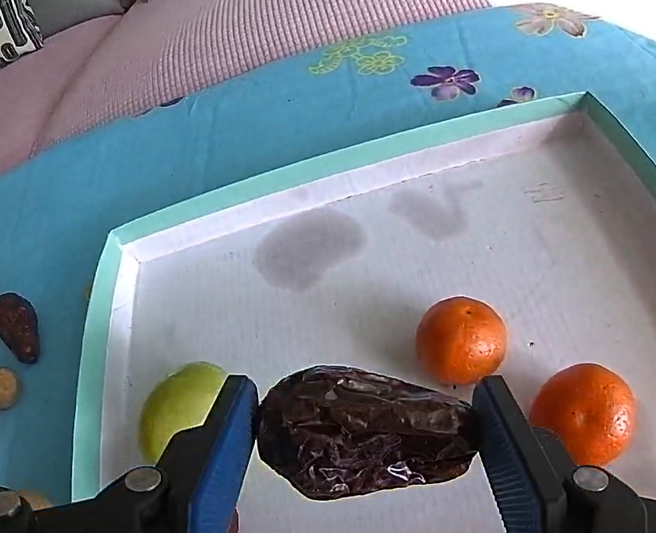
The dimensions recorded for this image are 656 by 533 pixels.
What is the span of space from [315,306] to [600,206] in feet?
0.505

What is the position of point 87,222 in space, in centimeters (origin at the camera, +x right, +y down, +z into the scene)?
(-18.4, -3.3, 33.8)

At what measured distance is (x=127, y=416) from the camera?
8.87 inches

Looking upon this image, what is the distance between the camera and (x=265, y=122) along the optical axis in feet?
1.123

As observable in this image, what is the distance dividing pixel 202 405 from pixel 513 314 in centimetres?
13.7

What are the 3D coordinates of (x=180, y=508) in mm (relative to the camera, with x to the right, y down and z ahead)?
(-26, 41, 73)

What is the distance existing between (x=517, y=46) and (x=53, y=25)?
935 millimetres

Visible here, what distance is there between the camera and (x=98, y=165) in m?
0.382

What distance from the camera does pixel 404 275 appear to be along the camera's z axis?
0.754 ft

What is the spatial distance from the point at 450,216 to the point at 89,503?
0.690 ft

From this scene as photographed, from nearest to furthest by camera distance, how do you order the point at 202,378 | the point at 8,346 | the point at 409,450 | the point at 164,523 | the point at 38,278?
the point at 164,523 → the point at 409,450 → the point at 202,378 → the point at 8,346 → the point at 38,278

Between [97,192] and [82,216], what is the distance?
0.085 feet

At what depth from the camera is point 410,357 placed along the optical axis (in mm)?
205

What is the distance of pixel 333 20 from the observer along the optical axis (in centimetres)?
43.5

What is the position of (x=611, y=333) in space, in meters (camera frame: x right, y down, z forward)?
(0.121, 0.029, 0.182)

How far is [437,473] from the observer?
0.354ft

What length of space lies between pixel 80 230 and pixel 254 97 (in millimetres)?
172

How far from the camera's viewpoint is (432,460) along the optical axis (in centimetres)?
10.7

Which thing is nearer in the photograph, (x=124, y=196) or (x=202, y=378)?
(x=202, y=378)

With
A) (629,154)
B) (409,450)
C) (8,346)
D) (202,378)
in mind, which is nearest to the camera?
(409,450)

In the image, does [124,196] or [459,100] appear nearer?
[459,100]

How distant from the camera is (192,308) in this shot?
254mm
